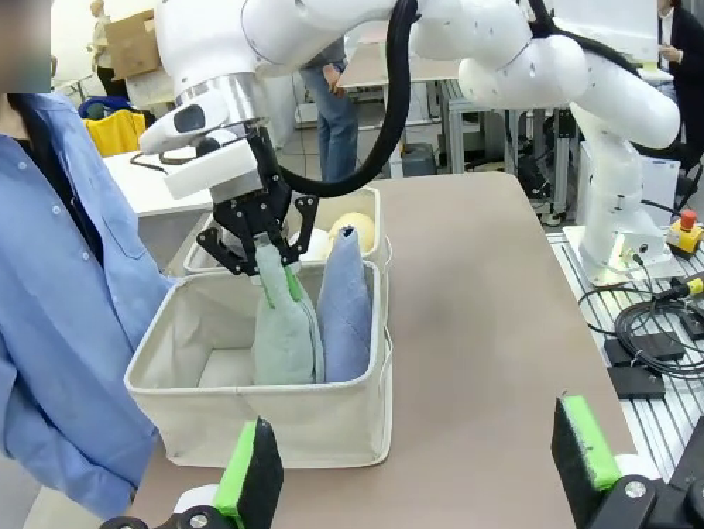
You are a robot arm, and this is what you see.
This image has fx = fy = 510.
Determine whether point (131,377) is positioned at a distance of less than 80 cm from the camera. True or false? -> True
How far is point (622,430) from me, looking through this camera in cm? -> 52.9 cm
closer one? point (124,318) / point (28,494) -> Point (124,318)
Point (543,253) is how far from the camera in cm? -> 85.8 cm
What's the camera's distance to point (360,205) in cm? -> 85.8 cm
At what distance from the camera does point (610,138) appear in cm? -> 90.8 cm
I want to know how far point (124,318) is from point (131,377). I need it in cm. -> 22.6 cm
How far would I have to move to get from point (28,494) to point (610,138) in a straight line in cm? -> 215.9 cm
